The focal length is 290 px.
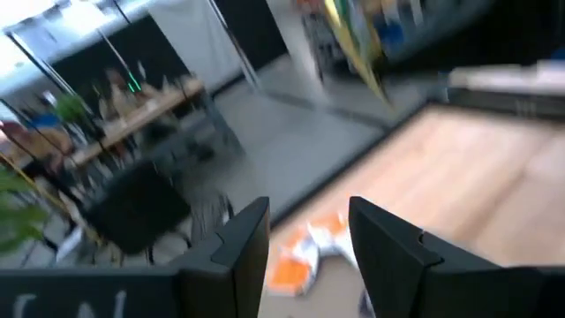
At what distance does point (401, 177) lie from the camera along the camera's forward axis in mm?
521

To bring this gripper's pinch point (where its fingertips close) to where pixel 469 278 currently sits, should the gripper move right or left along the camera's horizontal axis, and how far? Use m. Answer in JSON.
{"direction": "right", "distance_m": 0.020}

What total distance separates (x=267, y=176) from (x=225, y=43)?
296.3 cm

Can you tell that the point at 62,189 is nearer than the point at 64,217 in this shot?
Yes

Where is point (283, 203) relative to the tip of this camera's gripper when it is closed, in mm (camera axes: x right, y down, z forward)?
(-18, 277, 1907)

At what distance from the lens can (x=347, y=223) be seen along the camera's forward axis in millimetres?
488

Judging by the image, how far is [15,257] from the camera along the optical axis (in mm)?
3092

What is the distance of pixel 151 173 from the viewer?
7.197 ft

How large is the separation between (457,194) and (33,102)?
4.17 meters

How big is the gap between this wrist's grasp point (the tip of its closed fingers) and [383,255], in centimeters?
3.7

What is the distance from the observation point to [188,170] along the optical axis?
3.14m

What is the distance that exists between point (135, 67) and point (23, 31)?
43.10 inches

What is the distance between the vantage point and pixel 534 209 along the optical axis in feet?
1.21

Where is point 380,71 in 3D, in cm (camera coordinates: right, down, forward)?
(5.6, -5.3, 16.9)

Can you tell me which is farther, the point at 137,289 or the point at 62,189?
the point at 62,189

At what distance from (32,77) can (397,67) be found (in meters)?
4.22

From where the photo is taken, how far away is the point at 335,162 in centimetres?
212.6

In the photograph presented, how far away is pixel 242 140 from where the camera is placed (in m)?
3.22

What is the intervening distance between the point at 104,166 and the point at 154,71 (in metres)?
1.67

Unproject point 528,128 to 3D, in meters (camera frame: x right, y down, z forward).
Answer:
(0.410, -0.056, 0.476)

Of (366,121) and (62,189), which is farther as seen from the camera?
(62,189)

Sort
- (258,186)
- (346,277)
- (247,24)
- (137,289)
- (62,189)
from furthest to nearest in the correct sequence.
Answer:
1. (247,24)
2. (62,189)
3. (258,186)
4. (346,277)
5. (137,289)

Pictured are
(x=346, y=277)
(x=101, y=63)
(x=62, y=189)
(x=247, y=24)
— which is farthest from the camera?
(x=247, y=24)

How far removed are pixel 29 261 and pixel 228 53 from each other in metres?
3.62

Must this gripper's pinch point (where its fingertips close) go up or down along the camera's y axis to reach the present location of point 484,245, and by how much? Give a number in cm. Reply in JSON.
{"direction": "down", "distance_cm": 8.8}

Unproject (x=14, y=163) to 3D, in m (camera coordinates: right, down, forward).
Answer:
(-2.248, 0.020, 2.352)

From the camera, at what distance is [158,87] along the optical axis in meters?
3.21
